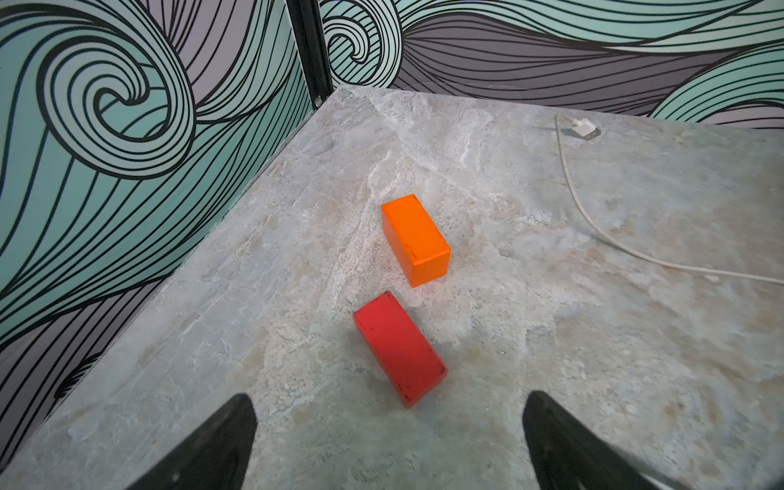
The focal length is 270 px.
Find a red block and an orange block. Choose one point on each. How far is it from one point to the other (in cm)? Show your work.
Red block: pixel (398, 347), depth ≈ 16.5 cm
Orange block: pixel (415, 239), depth ≈ 19.3 cm
Difference in the image plane ≈ 6.3 cm
Depth difference = 19.3 − 16.5 = 2.8 cm
Straight-line distance = √(difference in the image plane² + depth difference²) = √(6.3² + 2.8²) = 6.9 cm
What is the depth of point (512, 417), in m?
0.152
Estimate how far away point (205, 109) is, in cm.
27.3
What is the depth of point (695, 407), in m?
0.150
